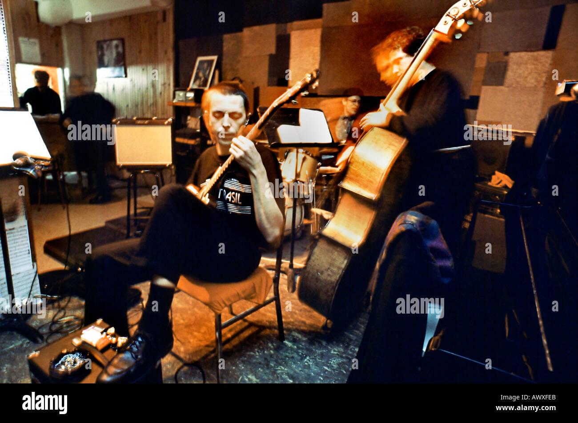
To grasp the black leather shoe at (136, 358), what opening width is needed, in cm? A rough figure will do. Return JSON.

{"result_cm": 12}

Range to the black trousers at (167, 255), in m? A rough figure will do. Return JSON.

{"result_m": 1.24}

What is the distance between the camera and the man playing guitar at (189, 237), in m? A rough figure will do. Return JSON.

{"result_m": 1.28}

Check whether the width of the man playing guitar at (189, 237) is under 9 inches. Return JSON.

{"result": false}

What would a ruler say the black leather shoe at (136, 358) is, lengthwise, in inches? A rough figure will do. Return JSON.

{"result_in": 11}

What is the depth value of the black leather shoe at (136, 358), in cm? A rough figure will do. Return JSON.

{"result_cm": 118}

